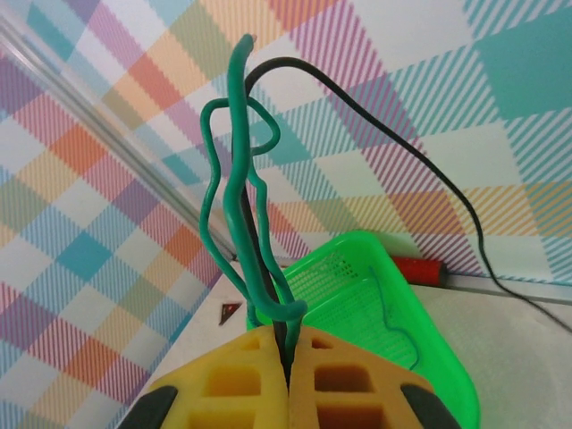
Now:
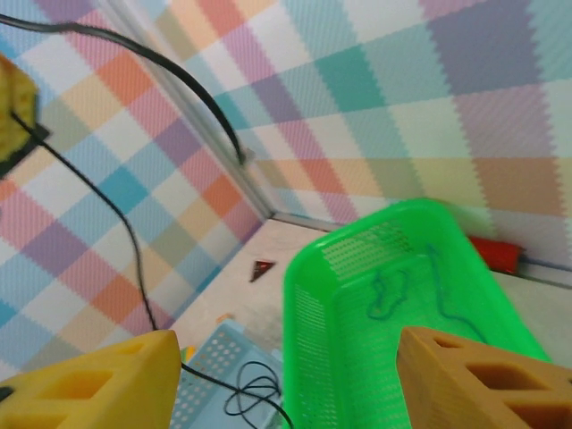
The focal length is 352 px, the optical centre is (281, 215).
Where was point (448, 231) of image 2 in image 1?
[378, 258]
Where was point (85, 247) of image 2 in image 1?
[52, 315]
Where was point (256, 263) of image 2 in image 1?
[223, 306]
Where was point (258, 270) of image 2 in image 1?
[225, 312]
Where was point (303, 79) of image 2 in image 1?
hidden
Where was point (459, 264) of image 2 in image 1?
[391, 284]
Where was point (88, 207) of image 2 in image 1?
[52, 277]
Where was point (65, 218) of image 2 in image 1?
[30, 290]
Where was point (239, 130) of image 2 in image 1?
[191, 185]
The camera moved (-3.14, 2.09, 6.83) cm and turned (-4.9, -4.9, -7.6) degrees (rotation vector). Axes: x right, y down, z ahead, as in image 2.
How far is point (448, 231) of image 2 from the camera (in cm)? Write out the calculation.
Same point in image 1: (378, 258)
Lens distortion: small
Without the rotation = (378, 258) rotated by (4.9, 4.9, 7.6) degrees = (405, 243)
Shift in x = 405 - 448 = -43 px
Pixels from centre = 405 - 281 = 124 px
Depth = (focal length · move right - pixels from centre · move ahead) / shift = (352 · (-3.14) - 124 · 6.83) / (-43) = (-1105.28 - 846.92) / (-43) = -1952.2 / (-43) = 45.4 cm
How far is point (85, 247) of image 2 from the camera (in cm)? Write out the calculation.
Same point in image 1: (52, 315)
Lens distortion: small
Without the rotation = (52, 315) rotated by (4.9, 4.9, 7.6) degrees = (88, 252)
Shift in y = 252 - 247 = 5 px, too small to triangulate
Estimated depth ≈ 74.9 cm
